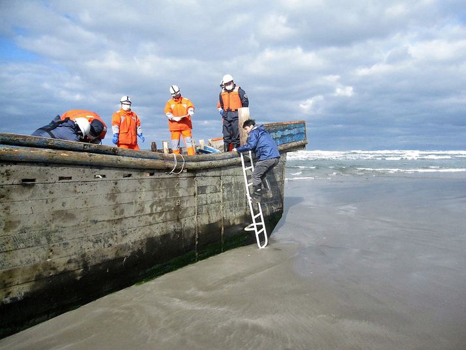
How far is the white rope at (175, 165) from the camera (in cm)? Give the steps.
Opposite edges: (176, 154), (176, 174)
Physical size ≈ 33.6 cm
Size in pixels = 174 - 154 = 20 px
Focal length ≈ 310 px
Distance = focal length * physical size / size in pixels = 310 * 33.6 / 20 = 520.8 cm
